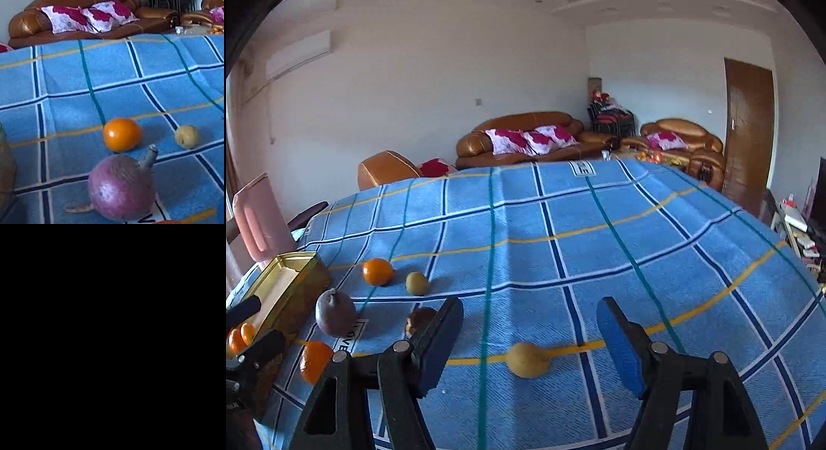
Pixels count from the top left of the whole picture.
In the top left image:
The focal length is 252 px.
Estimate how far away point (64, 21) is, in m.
2.205
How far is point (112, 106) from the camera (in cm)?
33.1
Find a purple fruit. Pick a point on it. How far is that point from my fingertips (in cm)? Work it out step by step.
Where the fingertips would meet: pixel (120, 195), depth ≈ 13.1 cm
Purple fruit: pixel (122, 190), depth ≈ 16.7 cm
Ahead = object depth − fingertip depth = 16.7 − 13.1 = 3.6 cm
Right of the fingertips ≈ 0.1 cm
Down from the fingertips ≈ 0.6 cm
Total distance = √(ahead² + right² + down²) = √(3.6² + 0.1² + 0.6²) = 3.7 cm
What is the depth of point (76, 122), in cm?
30.7
